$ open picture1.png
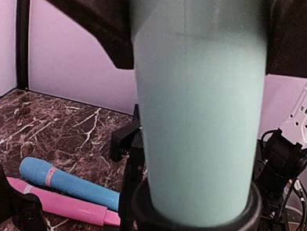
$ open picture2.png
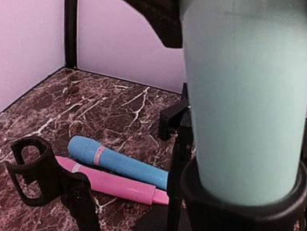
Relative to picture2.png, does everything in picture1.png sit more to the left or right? Left.
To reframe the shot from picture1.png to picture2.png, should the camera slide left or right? Left.
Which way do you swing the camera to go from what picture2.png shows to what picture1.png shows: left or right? Right.
